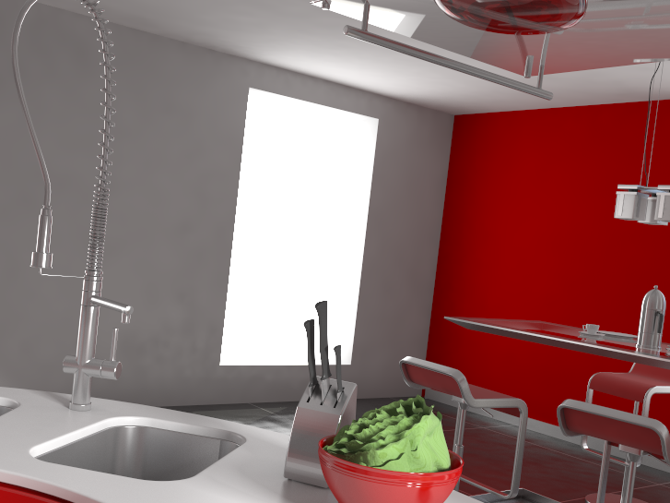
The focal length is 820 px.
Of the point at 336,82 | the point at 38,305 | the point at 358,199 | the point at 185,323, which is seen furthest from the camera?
the point at 358,199

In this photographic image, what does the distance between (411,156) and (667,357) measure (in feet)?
13.6

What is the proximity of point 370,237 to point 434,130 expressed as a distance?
46.7 inches

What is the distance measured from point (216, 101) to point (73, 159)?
116cm

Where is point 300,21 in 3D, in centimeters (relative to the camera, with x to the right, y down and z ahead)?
(-20, -136, 492)

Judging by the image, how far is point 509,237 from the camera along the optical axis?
6.91 meters

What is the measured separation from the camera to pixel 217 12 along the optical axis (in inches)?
194

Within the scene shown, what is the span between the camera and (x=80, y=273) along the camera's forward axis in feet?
17.9

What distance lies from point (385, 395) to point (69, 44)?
3.92 meters

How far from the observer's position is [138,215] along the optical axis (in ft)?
18.6

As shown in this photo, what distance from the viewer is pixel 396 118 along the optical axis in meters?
7.09

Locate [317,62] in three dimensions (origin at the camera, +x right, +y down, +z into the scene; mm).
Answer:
(-127, -1365, 5966)

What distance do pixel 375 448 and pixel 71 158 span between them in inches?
181

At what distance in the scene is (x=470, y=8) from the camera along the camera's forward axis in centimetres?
105

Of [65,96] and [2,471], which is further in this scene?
[65,96]

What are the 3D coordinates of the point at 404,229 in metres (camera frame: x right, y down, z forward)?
(0.61, -0.19, 7.24)

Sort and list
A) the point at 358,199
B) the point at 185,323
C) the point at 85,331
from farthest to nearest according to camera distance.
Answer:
the point at 358,199 → the point at 185,323 → the point at 85,331

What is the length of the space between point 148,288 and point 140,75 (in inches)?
57.8

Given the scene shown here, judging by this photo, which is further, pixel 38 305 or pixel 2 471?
pixel 38 305

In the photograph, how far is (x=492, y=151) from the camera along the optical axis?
713 centimetres

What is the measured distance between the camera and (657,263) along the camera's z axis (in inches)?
230

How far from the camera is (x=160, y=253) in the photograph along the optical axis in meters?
5.80

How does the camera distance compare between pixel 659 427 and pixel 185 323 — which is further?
pixel 185 323
